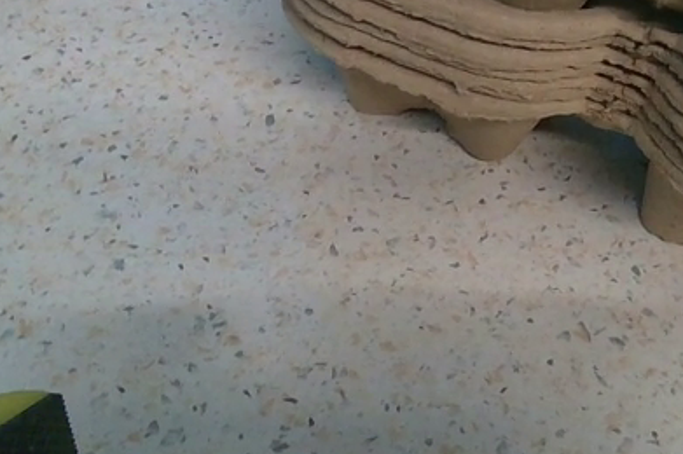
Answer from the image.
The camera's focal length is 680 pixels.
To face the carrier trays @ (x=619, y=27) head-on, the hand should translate 5 centimeters right and 3 centimeters up.
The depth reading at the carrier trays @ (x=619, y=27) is 16 centimeters.
